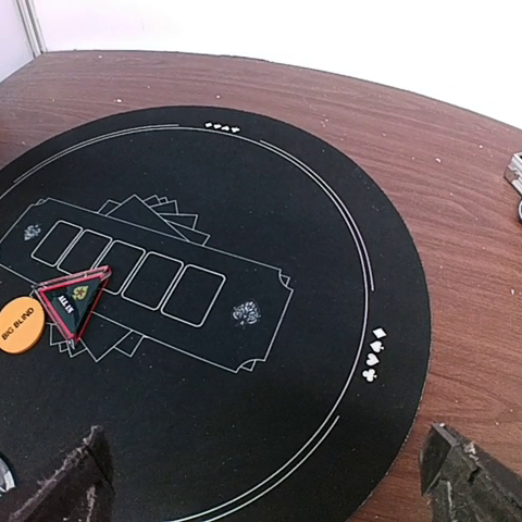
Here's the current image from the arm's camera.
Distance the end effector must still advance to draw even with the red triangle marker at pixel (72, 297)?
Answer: 160 millimeters
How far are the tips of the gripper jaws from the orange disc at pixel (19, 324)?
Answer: 243 millimeters
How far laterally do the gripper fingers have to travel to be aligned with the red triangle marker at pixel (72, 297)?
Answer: left by 149 millimeters
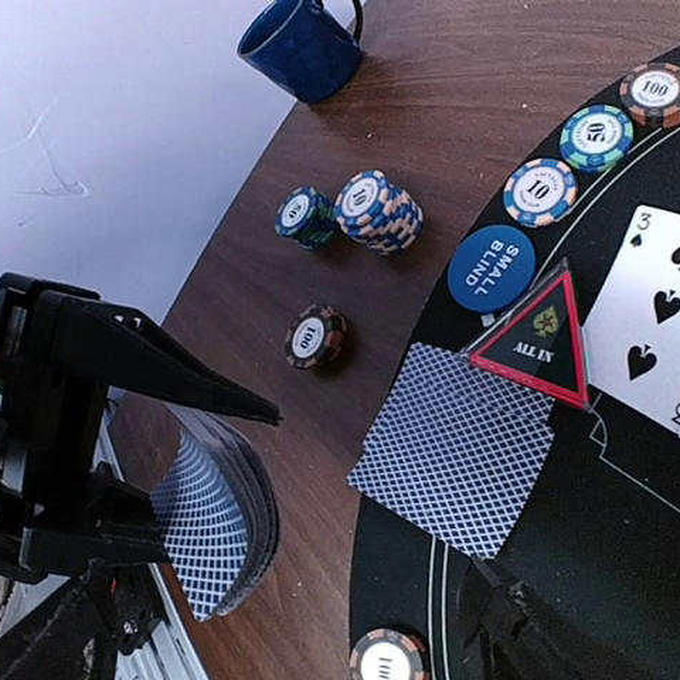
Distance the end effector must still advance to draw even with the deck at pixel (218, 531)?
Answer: 31 millimeters
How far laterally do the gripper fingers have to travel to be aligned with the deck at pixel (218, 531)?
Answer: left by 19 millimeters
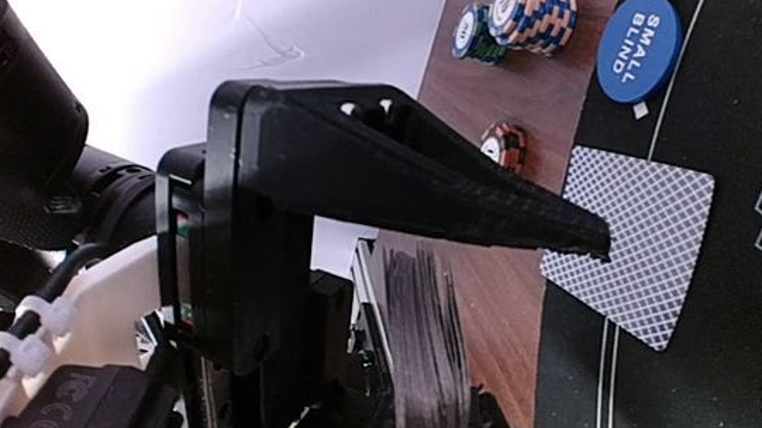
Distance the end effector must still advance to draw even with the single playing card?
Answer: 79 millimeters
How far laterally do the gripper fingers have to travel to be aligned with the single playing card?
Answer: right by 73 millimeters
